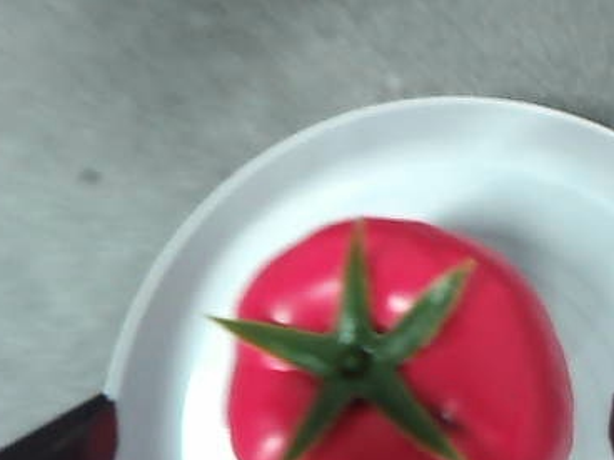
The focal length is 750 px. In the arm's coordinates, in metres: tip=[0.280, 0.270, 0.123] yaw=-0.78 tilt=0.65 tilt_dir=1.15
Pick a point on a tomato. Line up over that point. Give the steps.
Tomato: pixel (396, 390)
Where the gripper would land: (404, 417)
Offset right in the picture ≈ -0.002 m
Offset up in the picture ≈ 0.005 m
Picture right, in the arm's axes = (cos(yaw), sin(yaw)) = (cos(-0.78), sin(-0.78)) = (0.711, -0.703)
Picture up, in the arm's axes = (-sin(yaw), cos(yaw)) = (0.703, 0.711)
Move = offset right · picture right + offset up · picture up = -0.002 · (0.711, -0.703) + 0.005 · (0.703, 0.711) = (0.002, 0.005) m
Target = tip + move = (0.280, 0.270) + (0.002, 0.005) = (0.282, 0.275) m
Distance to move = √(0.002² + 0.005²) = 0.005 m
Already lined up (within 0.02 m)? 0.005 < 0.02, so yes
